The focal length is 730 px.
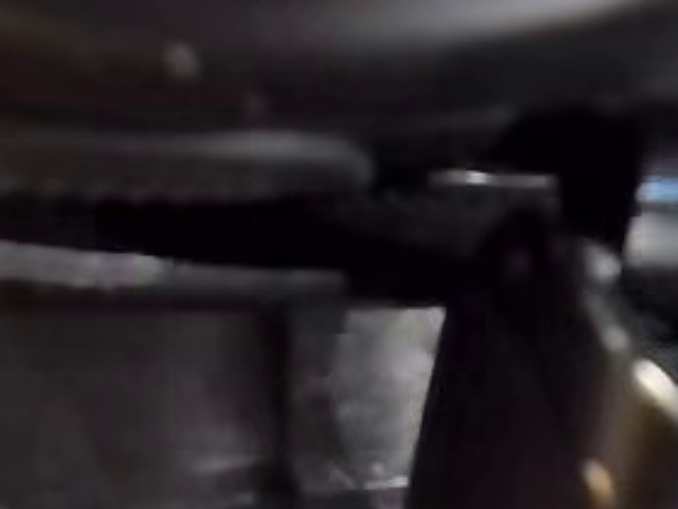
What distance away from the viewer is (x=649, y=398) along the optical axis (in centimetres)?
4.3

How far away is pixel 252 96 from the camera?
2.09 inches

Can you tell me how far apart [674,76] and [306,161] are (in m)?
0.025

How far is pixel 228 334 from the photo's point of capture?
100mm

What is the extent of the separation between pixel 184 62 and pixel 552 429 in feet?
0.118

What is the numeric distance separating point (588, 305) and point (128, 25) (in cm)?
3.6

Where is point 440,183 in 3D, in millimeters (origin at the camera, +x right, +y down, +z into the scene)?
(9, -6, 65)

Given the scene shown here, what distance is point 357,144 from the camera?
0.057 m

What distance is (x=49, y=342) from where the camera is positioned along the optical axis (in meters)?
0.099

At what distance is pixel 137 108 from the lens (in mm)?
54

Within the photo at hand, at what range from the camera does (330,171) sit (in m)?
0.060

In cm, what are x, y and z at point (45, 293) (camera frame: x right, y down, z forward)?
(-4.1, 0.5, 9.9)

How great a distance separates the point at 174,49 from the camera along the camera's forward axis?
0.052m

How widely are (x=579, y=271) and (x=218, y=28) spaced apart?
0.029 meters

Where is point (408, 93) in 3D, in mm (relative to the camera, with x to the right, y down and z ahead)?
(5, -11, 52)

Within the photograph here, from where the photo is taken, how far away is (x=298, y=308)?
9.8 centimetres

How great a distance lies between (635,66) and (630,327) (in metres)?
0.017
